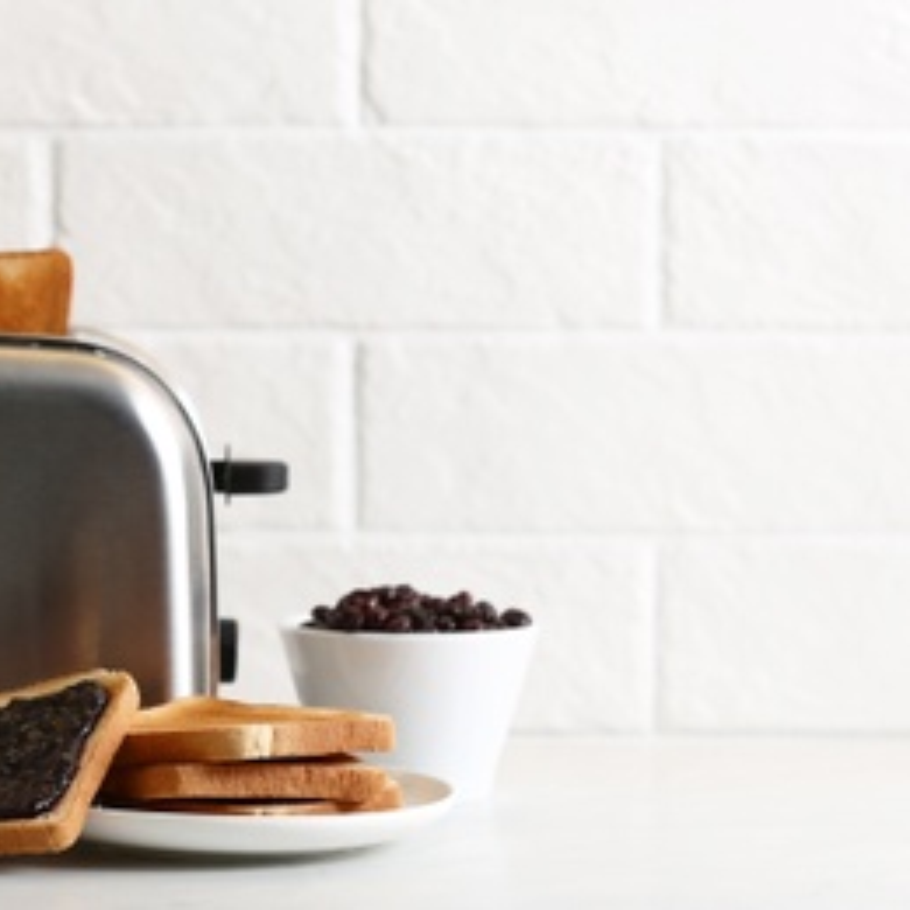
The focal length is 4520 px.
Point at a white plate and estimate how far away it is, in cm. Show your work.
Pixel: (271, 827)
Edges: (82, 838), (449, 806)
Apparent size = √((449 − 82)² + (838 − 806)²) = 368 px
True size ≈ 13.4 cm
Distance from the camera = focal length × true size ÷ apparent size = 4520 × 13.4 ÷ 368 = 164.6 cm
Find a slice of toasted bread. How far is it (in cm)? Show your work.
Pixel: (250, 782)
Edges: (103, 785), (393, 782)
Apparent size = √((393 − 103)² + (785 − 782)²) = 290 px
True size ≈ 10.7 cm
Distance from the camera = focal length × true size ÷ apparent size = 4520 × 10.7 ÷ 290 = 166.8 cm
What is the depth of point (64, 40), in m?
2.038
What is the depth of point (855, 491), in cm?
205.7
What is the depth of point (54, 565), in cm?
175.6
